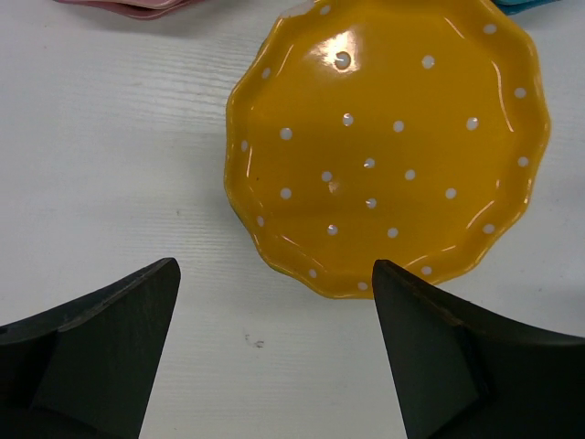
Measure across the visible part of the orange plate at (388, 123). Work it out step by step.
Real size ≈ 18.9 cm
Edges: (228, 149), (544, 149)
Size in pixels = 544 - 228 = 316 px
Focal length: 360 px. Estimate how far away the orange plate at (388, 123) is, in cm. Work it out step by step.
Distance from the camera = focal length × real size / size in pixels = 360 × 18.9 / 316 = 21.5 cm
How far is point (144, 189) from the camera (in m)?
0.242
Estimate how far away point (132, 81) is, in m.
0.224
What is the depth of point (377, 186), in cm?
23.0
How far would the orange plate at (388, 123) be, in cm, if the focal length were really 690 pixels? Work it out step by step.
Distance from the camera = focal length × real size / size in pixels = 690 × 18.9 / 316 = 41.3 cm
